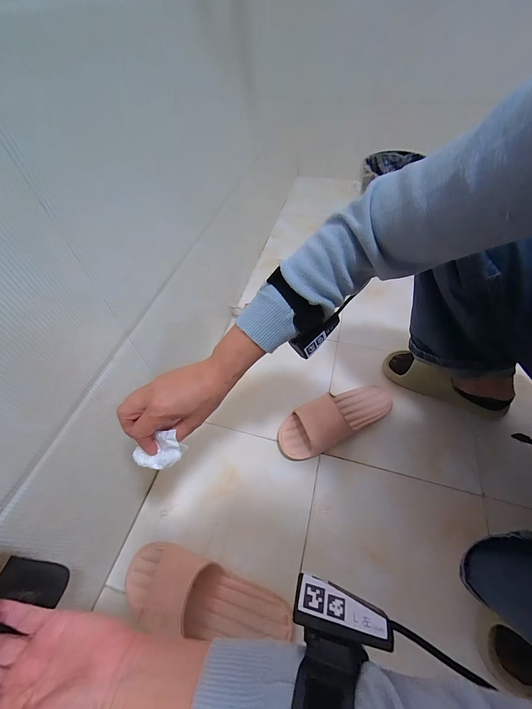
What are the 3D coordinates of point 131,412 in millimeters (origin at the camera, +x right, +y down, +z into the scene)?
(-153, 67, 323)

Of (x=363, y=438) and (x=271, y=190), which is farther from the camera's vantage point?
(x=271, y=190)

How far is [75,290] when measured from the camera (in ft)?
2.103

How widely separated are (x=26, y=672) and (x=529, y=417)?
2.882ft

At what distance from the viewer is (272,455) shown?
580 mm

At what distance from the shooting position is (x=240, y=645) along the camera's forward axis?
210 mm

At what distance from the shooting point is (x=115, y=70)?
32.4 centimetres

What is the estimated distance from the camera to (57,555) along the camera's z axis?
0.433m

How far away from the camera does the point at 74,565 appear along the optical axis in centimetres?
44.5

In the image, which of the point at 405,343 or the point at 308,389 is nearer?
the point at 308,389

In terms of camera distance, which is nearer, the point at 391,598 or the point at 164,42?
the point at 164,42

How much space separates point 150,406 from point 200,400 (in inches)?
2.10

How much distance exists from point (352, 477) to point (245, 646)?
1.282 ft

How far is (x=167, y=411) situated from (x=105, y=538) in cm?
34.6

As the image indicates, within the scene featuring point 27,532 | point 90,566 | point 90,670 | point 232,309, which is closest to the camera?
point 90,670

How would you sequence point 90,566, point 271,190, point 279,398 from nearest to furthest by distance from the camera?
point 90,566
point 279,398
point 271,190

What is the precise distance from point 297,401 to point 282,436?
0.129m

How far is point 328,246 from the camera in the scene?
29.3cm

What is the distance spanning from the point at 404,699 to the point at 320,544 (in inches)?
13.51

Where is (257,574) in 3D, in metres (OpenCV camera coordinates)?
(-0.014, 0.354, 0.455)

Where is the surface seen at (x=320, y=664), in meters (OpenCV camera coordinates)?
(0.036, 0.206, 0.188)

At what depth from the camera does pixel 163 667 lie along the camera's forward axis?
0.685ft

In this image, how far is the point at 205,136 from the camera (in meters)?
0.435
